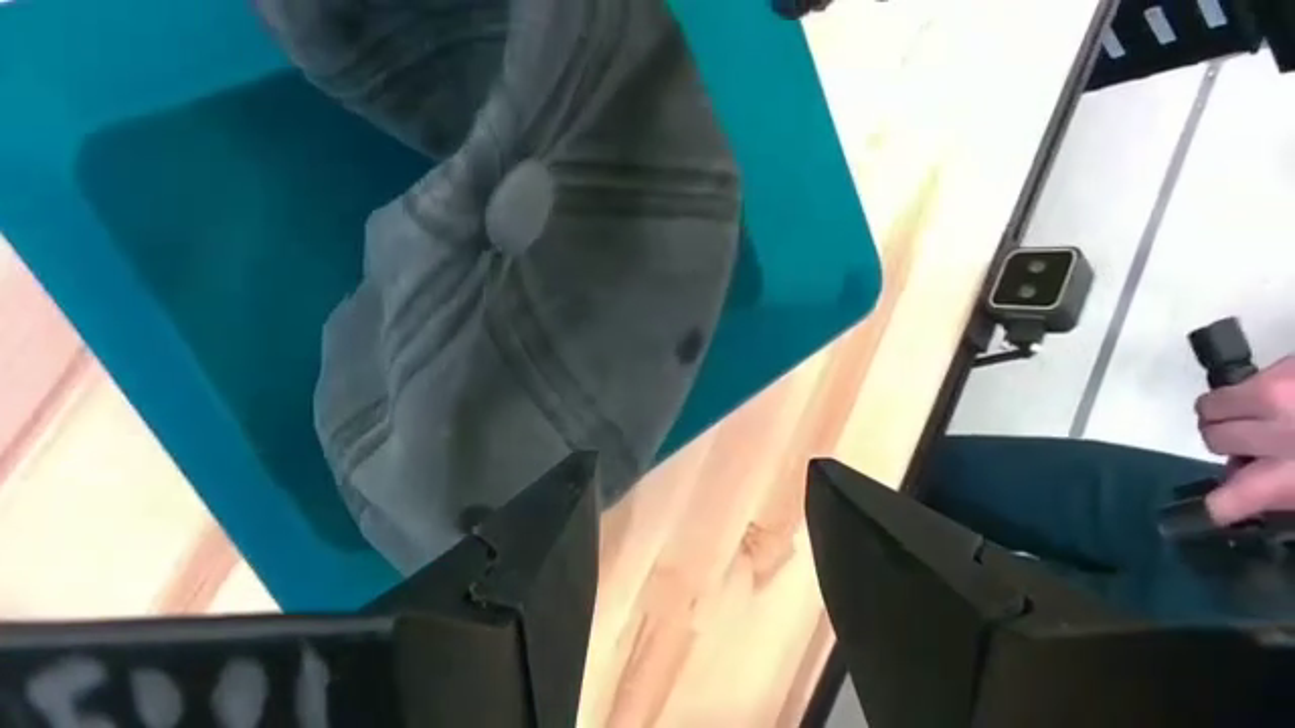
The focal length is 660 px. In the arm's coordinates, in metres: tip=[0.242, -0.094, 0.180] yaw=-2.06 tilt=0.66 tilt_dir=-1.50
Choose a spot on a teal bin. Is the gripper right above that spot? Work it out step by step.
Teal bin: at (195, 180)
Spot straight below the gripper: (441, 413)
Gap right in the picture ≈ -0.078 m
Gap up in the picture ≈ 0.078 m
Picture right, in the arm's axes = (cos(yaw), sin(yaw)) = (cos(-2.06), sin(-2.06)) = (-0.470, -0.883)
Picture up, in the arm's axes = (-sin(yaw), cos(yaw)) = (0.883, -0.470)
Move = gap right × picture right + gap up × picture up = -0.078 × (-0.470, -0.883) + 0.078 × (0.883, -0.470) = (0.106, 0.032) m
Target = tip + move = (0.242, -0.094) + (0.106, 0.032) = (0.348, -0.062) m
Length of the move = √(0.106² + 0.032²) = 0.111 m
Lined up (within 0.02 m)? 0.111 ≥ 0.02, so no
